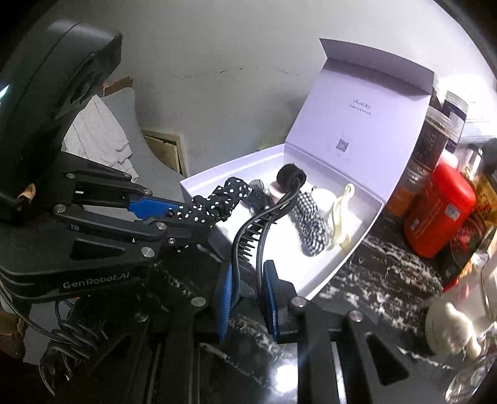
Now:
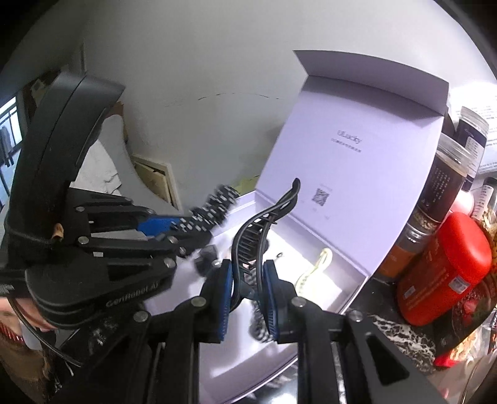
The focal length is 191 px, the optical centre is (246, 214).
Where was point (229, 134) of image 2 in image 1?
[249, 103]
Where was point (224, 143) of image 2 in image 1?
[243, 112]
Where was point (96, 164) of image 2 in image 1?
[109, 133]
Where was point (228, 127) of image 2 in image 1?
[248, 97]
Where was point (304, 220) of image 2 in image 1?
[330, 163]
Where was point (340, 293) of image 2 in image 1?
[360, 224]
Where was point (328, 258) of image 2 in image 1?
[351, 191]
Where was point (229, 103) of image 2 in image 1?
[251, 76]
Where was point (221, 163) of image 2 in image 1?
[239, 130]
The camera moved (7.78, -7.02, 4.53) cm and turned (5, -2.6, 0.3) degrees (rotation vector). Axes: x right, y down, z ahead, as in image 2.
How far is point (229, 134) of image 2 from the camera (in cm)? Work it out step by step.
Same point in image 1: (249, 103)
Lens distortion: too large to triangulate
Depth by eye ≈ 48.6 cm
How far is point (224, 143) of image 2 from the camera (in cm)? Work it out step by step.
Same point in image 1: (243, 112)
Lens distortion: too large to triangulate
Depth by eye ≈ 51.5 cm
